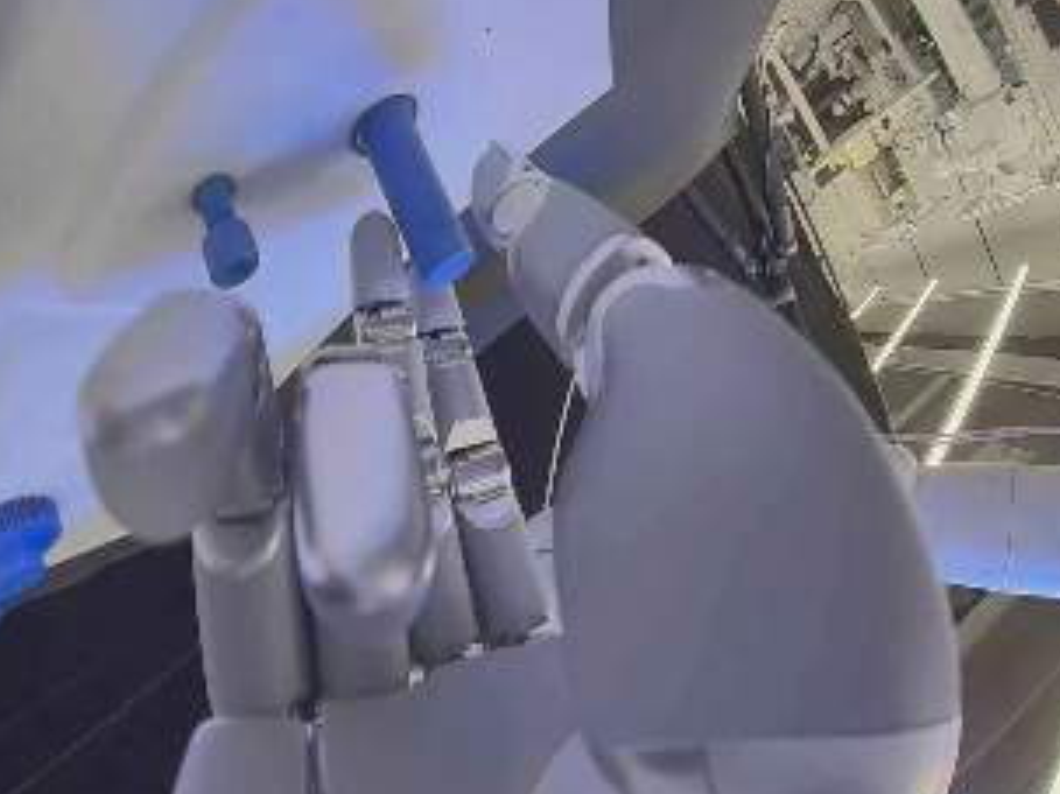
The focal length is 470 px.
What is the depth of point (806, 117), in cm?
274.0
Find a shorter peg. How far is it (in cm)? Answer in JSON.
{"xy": [218, 225], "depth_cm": 9.1}
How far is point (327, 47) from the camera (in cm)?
9.2
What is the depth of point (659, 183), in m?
0.506
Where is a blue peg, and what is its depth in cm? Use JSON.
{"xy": [411, 187], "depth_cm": 11.5}
